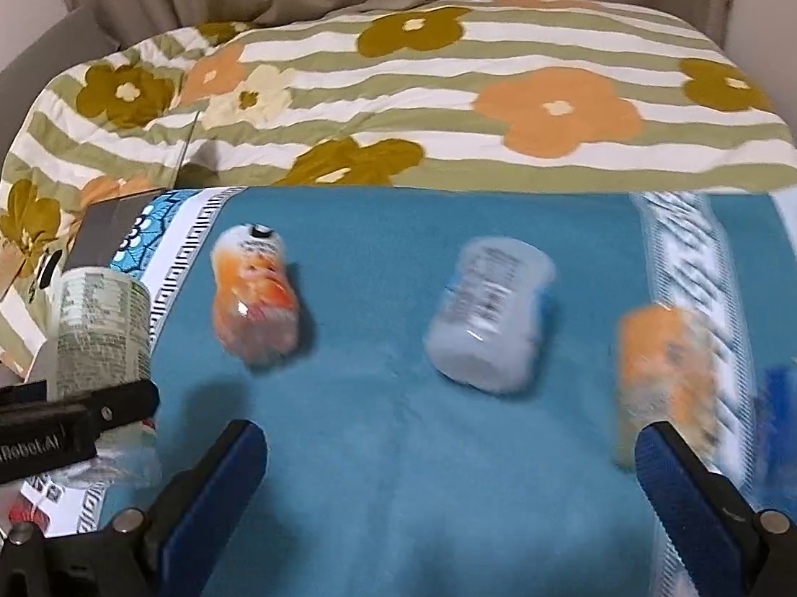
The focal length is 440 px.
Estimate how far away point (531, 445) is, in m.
0.249
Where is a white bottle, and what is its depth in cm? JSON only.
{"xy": [483, 338], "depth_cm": 22.7}
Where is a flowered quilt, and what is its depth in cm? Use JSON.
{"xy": [499, 93], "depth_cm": 74.7}
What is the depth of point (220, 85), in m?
0.947
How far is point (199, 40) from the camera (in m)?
1.109
